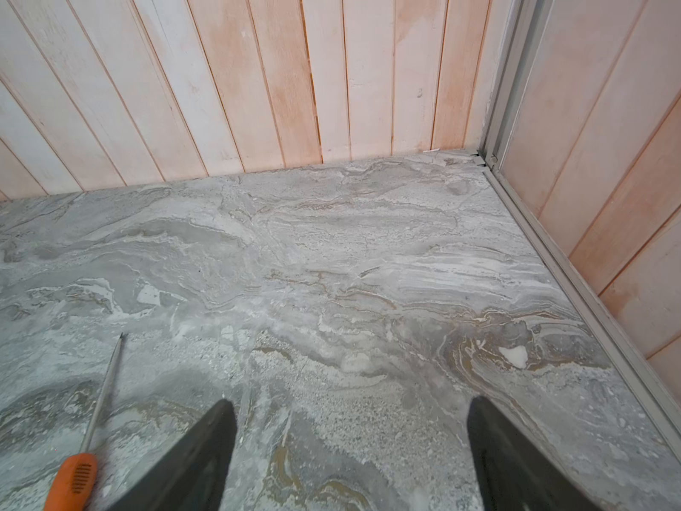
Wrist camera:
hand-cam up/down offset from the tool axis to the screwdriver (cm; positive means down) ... 12.6
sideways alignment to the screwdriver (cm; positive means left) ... 18.1
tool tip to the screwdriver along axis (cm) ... 4.5
